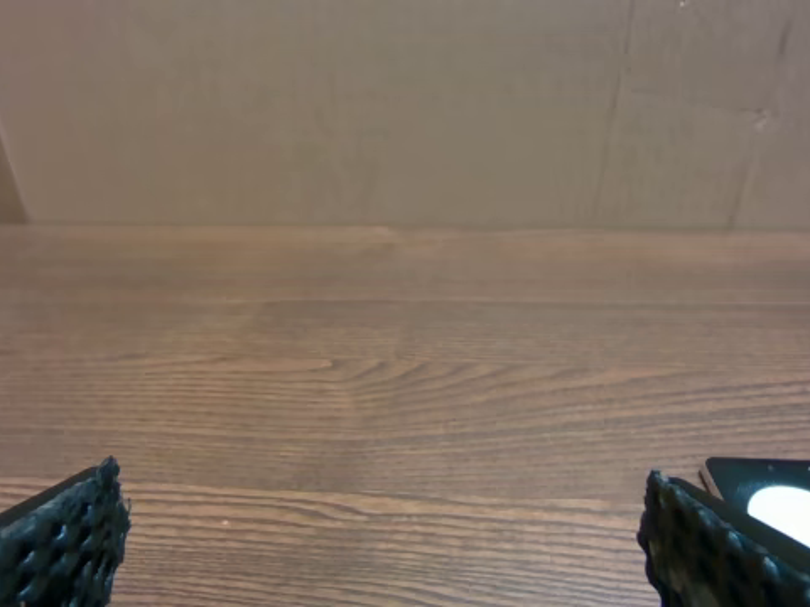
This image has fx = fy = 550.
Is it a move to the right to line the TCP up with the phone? yes
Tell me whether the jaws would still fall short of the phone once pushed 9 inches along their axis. no
